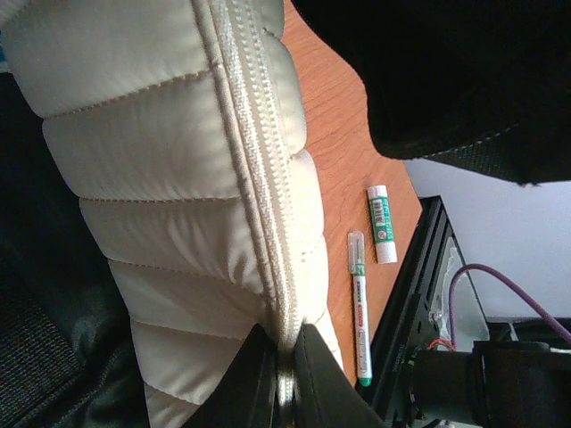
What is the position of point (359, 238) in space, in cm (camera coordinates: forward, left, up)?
(33.2, -7.4, -2.1)

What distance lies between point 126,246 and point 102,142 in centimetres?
3.4

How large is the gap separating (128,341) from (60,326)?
0.030 m

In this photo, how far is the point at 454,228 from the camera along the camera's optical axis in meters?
0.595

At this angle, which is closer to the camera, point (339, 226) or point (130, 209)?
point (130, 209)

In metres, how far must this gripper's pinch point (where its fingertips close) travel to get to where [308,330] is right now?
0.014

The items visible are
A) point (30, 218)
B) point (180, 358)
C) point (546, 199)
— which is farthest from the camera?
point (546, 199)

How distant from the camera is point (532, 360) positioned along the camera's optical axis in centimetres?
26.8

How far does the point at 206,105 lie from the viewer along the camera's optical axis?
70 mm

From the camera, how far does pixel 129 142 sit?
0.285ft

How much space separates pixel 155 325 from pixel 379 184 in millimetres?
336

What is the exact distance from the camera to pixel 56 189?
152mm

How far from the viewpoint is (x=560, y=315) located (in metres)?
0.591

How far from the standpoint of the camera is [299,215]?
0.073 meters

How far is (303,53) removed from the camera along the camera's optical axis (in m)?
0.334

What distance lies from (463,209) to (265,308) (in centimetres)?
57.8

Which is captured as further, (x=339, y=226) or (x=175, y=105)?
(x=339, y=226)

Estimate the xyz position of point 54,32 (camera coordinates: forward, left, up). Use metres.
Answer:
(0.087, 0.057, 0.046)

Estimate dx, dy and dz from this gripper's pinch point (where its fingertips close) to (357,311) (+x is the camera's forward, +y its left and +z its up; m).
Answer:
(0.215, -0.066, -0.051)

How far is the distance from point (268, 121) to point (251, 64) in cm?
1.1

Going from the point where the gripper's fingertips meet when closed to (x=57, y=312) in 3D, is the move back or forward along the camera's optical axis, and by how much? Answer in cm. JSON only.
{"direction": "forward", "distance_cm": 5.0}

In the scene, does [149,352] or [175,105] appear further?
[149,352]

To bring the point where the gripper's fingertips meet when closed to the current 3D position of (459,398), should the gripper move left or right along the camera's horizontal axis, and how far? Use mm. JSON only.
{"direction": "right", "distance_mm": 156}

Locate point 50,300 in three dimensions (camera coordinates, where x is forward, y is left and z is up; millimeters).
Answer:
(144, 97, -35)

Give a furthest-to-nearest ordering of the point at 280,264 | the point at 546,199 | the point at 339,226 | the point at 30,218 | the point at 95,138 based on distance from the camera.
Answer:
the point at 546,199 → the point at 339,226 → the point at 30,218 → the point at 95,138 → the point at 280,264

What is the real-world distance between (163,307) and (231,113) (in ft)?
0.244

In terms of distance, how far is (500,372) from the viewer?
11.02 inches
